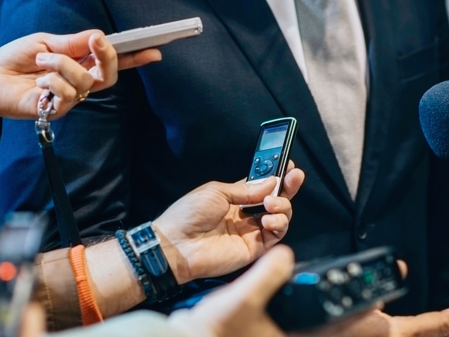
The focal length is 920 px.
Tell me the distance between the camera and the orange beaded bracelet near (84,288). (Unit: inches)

32.3 inches

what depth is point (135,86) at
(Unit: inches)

39.8 inches

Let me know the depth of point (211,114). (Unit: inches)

39.4 inches

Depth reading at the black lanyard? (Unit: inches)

34.2 inches

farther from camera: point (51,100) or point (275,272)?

point (51,100)

